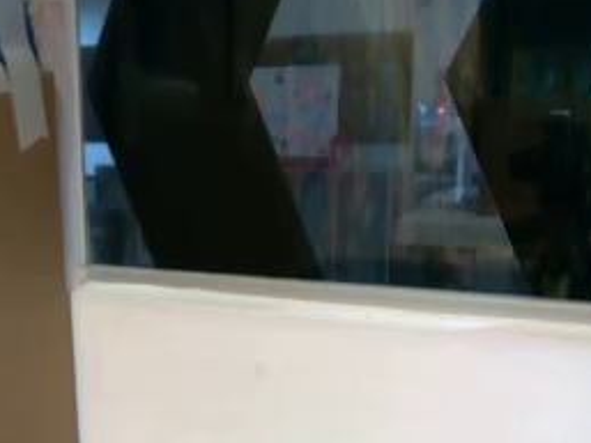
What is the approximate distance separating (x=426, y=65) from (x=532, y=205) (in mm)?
170

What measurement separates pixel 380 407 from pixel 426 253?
0.17m

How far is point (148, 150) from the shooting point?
2.835ft

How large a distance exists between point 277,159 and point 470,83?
0.685 ft

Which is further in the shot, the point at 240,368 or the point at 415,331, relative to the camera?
the point at 240,368

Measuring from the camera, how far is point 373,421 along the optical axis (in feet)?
2.54

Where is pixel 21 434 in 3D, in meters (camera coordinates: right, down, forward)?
(-0.297, 0.232, 0.770)

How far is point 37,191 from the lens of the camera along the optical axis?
2.609 ft

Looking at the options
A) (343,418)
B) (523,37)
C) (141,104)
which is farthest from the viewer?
(141,104)

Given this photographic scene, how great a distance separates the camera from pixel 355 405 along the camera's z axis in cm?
77.9

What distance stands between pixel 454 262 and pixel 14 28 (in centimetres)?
50.6

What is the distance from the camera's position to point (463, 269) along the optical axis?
0.77 m

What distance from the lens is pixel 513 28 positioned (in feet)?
2.41

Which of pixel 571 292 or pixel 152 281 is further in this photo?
pixel 152 281

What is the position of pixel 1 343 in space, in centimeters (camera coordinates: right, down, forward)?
(-30.4, 12.5, 73.8)

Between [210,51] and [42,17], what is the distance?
7.20 inches

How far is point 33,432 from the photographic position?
0.79 metres

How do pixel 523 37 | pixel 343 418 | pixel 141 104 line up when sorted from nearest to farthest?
1. pixel 523 37
2. pixel 343 418
3. pixel 141 104

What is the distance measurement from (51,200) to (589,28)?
0.56 metres

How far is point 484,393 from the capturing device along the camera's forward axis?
74.0cm

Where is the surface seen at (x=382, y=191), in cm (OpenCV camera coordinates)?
(8.8, -2.9, 78.7)

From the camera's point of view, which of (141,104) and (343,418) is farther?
(141,104)

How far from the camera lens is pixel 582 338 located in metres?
0.71
